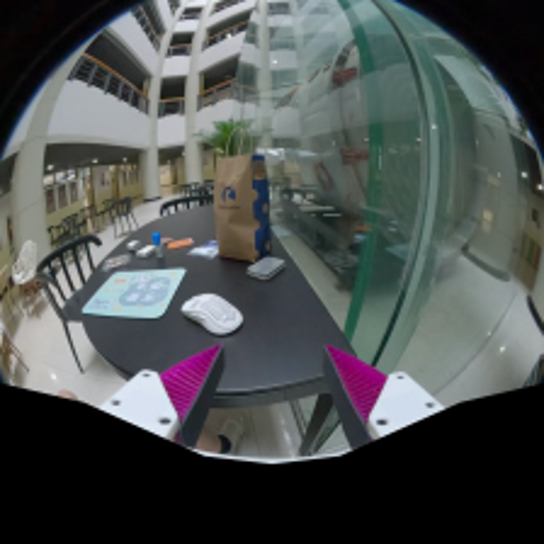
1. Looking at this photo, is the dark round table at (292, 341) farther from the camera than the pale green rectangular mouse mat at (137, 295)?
No
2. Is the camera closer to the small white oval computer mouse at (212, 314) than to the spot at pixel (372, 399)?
No
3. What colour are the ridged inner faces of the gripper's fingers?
Bright magenta
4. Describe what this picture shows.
A gripper's fisheye view of a dark table holding a computer mouse, a mat, a bag and some small items, beside a glass wall in a multi-storey building.
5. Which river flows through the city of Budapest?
The Danube
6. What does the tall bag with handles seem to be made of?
It seems to be made of paper.
